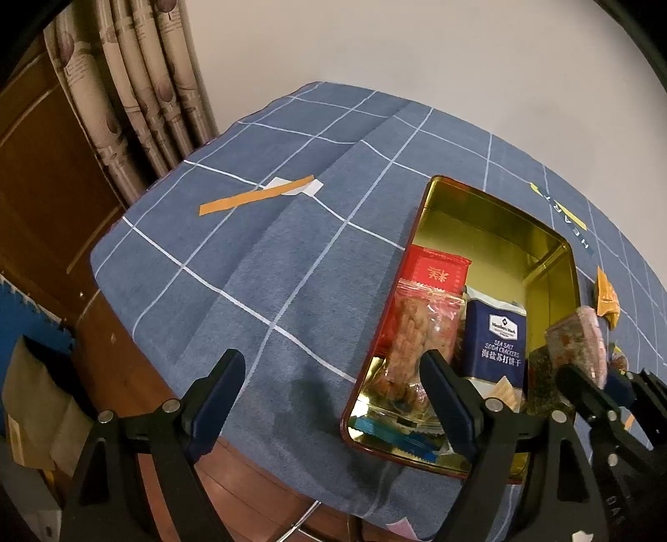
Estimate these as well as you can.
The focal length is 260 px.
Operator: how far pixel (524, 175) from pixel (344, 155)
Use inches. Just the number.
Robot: 12.1
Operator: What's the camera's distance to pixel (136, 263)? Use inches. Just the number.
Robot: 8.9
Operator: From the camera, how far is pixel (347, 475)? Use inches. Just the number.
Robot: 5.6
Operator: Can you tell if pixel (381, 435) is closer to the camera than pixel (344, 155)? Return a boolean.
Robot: True
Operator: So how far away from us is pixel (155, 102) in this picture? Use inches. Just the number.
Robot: 20.2
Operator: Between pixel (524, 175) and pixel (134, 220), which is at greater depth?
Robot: pixel (524, 175)
